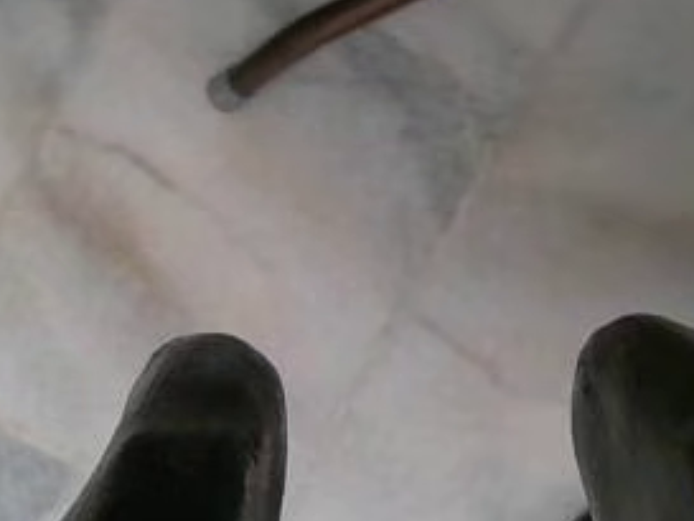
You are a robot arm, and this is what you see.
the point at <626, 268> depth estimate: 668 millimetres
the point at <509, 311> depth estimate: 674 millimetres
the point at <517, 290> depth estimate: 675 millimetres
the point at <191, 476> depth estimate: 71 millimetres
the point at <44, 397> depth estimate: 711 millimetres
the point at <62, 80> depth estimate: 746 millimetres
